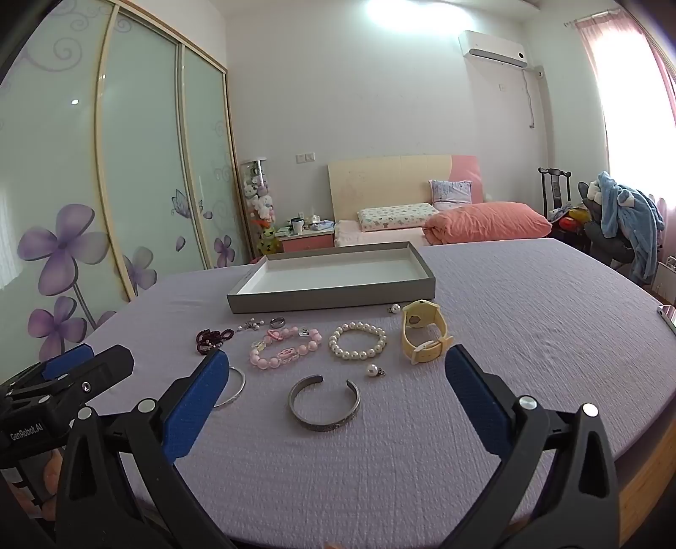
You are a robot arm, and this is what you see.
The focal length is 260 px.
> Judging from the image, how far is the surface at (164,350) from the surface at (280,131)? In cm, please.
234.7 centimetres
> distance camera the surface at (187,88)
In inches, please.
51.6 inches
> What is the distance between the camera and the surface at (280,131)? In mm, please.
2143 millimetres
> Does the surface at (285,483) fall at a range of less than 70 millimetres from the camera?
no
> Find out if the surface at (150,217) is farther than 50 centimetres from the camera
yes
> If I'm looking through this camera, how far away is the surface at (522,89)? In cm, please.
181.3 centimetres
